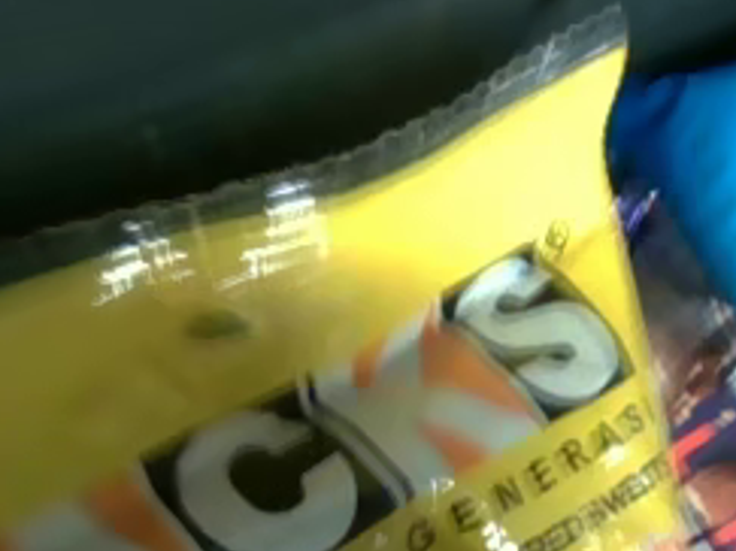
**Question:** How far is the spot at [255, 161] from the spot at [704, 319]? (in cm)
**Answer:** 7.6

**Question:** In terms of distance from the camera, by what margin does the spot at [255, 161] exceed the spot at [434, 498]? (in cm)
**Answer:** 3.1

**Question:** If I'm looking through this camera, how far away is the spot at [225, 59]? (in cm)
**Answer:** 10.9

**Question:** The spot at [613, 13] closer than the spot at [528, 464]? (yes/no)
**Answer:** No.

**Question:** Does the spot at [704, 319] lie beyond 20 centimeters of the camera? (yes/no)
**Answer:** No.

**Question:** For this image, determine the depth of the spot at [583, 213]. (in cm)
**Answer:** 11.6

